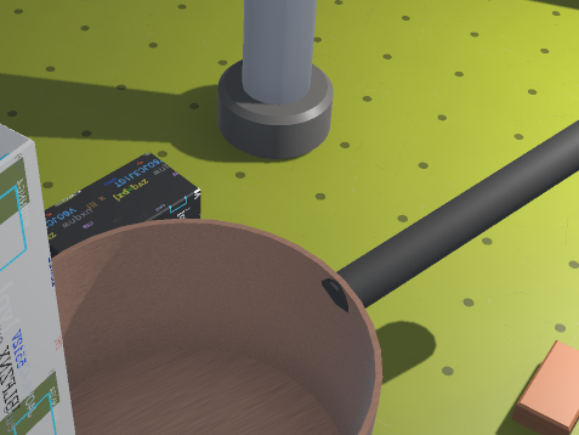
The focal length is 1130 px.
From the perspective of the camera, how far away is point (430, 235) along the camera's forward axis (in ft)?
1.742

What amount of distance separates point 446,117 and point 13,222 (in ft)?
1.687

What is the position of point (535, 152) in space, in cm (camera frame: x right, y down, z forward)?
(12.2, -3.2, 55.7)

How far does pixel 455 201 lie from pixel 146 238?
0.493 feet

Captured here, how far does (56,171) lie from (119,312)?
0.165m

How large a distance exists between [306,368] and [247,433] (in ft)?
0.146

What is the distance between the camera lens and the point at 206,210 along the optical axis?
68.4 centimetres

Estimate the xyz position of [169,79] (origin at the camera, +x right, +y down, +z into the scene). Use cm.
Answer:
(-8.2, -9.5, 77.5)

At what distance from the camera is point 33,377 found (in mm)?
323

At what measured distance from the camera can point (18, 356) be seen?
312mm

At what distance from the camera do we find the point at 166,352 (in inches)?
23.54

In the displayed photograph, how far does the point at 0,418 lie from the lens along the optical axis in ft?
1.042

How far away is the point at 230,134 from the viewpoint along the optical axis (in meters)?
0.719

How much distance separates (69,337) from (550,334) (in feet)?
0.865

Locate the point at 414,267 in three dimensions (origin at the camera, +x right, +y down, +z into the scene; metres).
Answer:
(0.059, 0.024, 0.528)

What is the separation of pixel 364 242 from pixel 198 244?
15.1cm

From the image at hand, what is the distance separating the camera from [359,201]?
2.286ft

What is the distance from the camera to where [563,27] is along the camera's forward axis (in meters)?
0.848
